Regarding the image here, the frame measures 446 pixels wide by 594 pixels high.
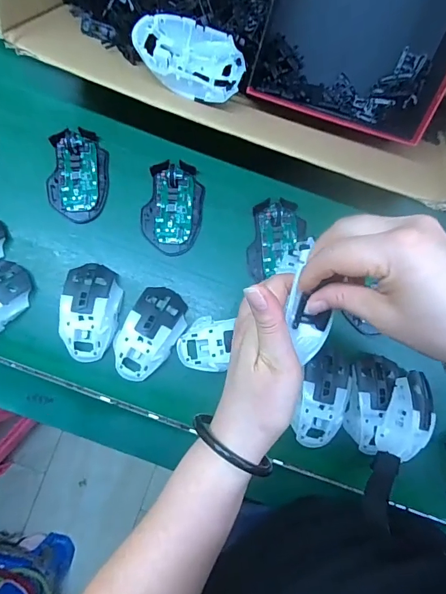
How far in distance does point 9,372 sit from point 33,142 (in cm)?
29.0

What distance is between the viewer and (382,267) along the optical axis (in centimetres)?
21.2

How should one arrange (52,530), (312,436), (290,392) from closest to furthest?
(290,392) < (312,436) < (52,530)

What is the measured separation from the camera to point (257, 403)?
0.251m

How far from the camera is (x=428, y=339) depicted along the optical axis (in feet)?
0.715

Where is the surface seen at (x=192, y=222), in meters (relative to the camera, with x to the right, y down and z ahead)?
(-0.038, -0.095, 0.513)

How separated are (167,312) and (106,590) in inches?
11.06

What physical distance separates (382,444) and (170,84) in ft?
1.496

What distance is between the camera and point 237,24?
44.8 cm

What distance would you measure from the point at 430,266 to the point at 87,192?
43.0 centimetres

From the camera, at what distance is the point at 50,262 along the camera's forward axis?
508 millimetres

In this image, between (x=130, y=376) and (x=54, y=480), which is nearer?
(x=130, y=376)

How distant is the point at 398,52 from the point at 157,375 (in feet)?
1.515

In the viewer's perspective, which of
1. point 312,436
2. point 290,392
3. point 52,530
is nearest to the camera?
point 290,392

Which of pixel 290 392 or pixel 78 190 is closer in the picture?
pixel 290 392

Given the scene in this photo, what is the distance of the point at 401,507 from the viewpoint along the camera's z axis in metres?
0.497

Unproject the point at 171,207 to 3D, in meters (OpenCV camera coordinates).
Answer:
(-0.065, -0.113, 0.510)

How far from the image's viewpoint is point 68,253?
510mm

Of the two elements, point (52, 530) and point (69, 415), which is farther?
point (52, 530)

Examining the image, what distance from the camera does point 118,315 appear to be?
50.0 centimetres

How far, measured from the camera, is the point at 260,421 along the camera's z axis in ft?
0.820

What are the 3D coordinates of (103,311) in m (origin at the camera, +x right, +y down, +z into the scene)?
(-0.140, 0.018, 0.475)

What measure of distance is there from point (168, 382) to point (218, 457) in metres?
0.247
